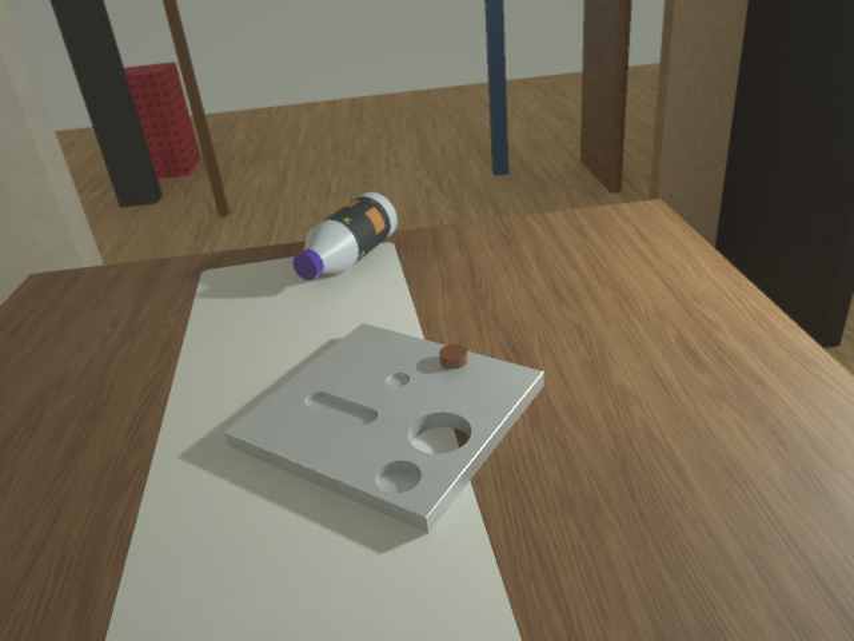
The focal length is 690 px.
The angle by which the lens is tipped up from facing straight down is 59°.
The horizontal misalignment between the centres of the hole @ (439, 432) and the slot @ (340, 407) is 3.3 inches.
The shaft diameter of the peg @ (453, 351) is 0.9 inches.
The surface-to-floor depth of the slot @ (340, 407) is 0.2 inches.
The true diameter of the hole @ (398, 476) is 1.2 inches.
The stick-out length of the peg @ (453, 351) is 0.4 inches.
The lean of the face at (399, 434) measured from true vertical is 90°.
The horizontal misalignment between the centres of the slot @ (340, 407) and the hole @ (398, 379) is 2.1 inches.
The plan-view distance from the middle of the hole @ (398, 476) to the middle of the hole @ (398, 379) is 4.3 inches.
